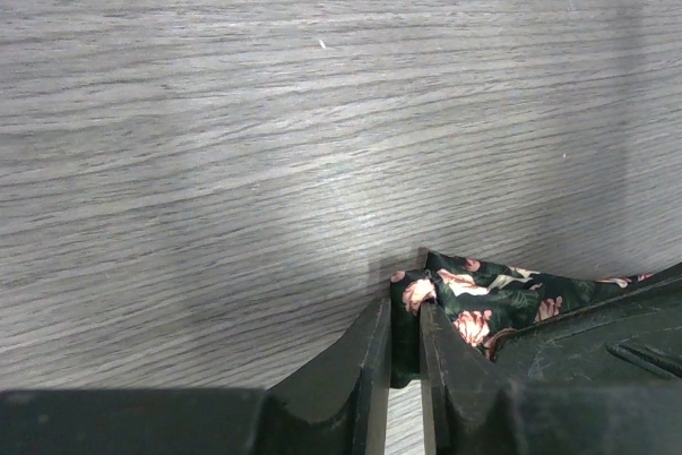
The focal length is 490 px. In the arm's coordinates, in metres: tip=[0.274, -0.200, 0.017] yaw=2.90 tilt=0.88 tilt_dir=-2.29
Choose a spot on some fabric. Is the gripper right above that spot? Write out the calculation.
Fabric: at (495, 297)
Going straight down, the gripper lands at: (400, 312)
Error right in the image ≈ 0.031 m
Error up in the image ≈ 0.003 m
Image right, in the arm's axes = (cos(yaw), sin(yaw)) = (cos(2.90), sin(2.90)) = (-0.971, 0.239)
Image up, in the arm's axes = (-sin(yaw), cos(yaw)) = (-0.239, -0.971)
Move = error right × image right + error up × image up = 0.031 × (-0.971, 0.239) + 0.003 × (-0.239, -0.971) = (-0.031, 0.004) m
New position = tip + move = (0.274, -0.200) + (-0.031, 0.004) = (0.243, -0.196) m
Distance to move = √((-0.031)² + 0.004²) = 0.031 m
Lined up (within 0.02 m)? 0.031 ≥ 0.02, so no
